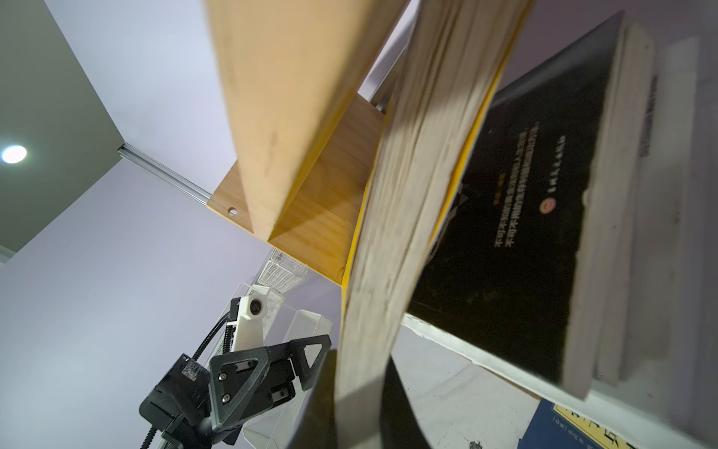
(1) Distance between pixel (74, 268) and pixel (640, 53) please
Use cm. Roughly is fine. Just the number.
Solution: 105
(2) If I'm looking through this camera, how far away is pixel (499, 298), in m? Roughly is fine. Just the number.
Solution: 0.13
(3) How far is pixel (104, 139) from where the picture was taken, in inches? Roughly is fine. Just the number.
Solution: 27
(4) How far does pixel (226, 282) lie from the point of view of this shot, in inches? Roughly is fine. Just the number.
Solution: 32
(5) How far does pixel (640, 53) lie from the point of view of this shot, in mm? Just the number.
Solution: 126
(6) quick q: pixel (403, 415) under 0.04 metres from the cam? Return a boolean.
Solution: false
